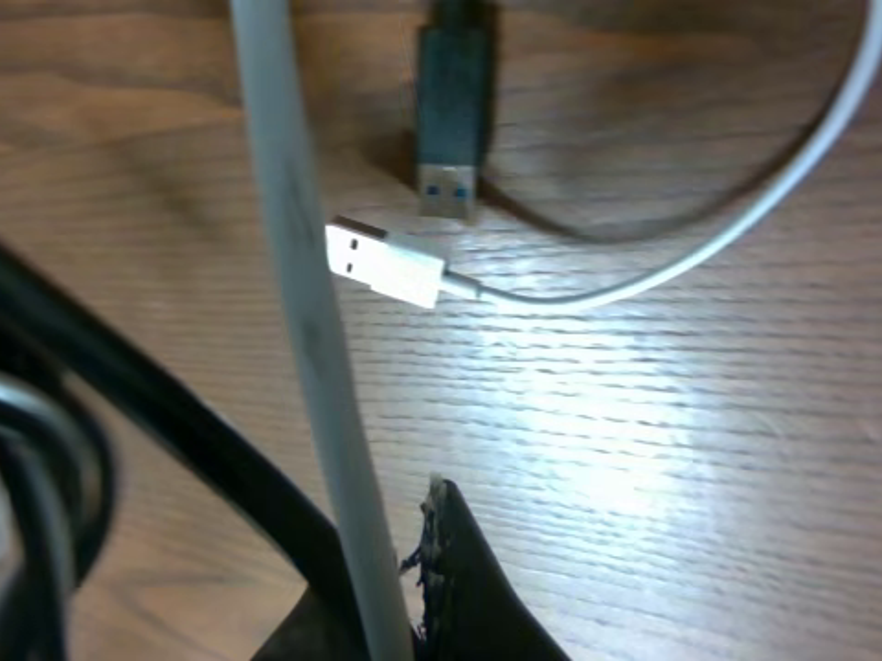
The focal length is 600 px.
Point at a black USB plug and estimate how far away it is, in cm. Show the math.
Pixel: (454, 79)
Edges: (418, 110), (489, 110)
Size in pixels = 489 - 418 = 71 px
Actual size ≈ 1.5 cm
Depth = focal length × actual size / size in pixels = 600 × 1.5 / 71 = 12.7 cm
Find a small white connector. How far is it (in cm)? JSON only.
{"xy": [395, 263], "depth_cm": 15.0}
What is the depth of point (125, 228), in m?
0.181
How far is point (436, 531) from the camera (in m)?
0.082
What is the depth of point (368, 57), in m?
0.129
